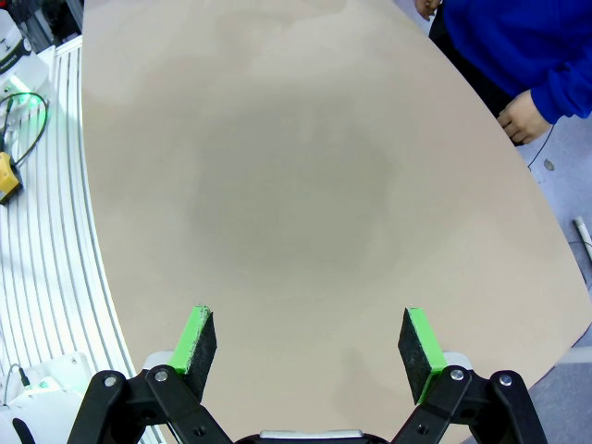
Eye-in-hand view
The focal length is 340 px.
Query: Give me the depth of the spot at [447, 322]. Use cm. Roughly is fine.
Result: The spot at [447, 322] is at a depth of 35 centimetres.
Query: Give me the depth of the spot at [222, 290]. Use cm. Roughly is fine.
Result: The spot at [222, 290] is at a depth of 35 centimetres.
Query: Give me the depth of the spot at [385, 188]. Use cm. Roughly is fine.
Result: The spot at [385, 188] is at a depth of 40 centimetres.
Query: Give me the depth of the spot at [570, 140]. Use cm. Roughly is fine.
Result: The spot at [570, 140] is at a depth of 160 centimetres.
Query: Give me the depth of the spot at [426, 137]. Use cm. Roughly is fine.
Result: The spot at [426, 137] is at a depth of 43 centimetres.
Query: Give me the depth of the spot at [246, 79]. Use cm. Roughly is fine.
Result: The spot at [246, 79] is at a depth of 45 centimetres.
